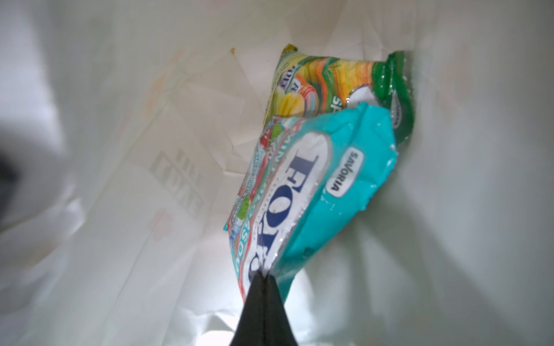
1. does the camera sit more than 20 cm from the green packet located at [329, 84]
No
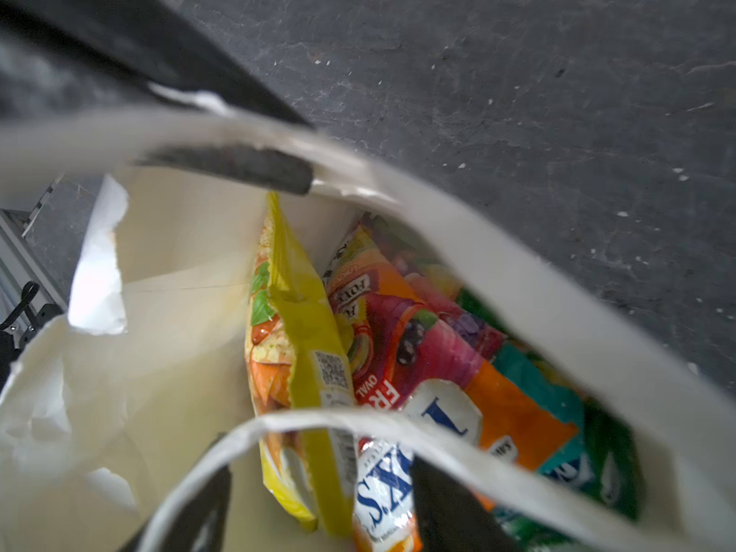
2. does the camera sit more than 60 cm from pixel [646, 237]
No
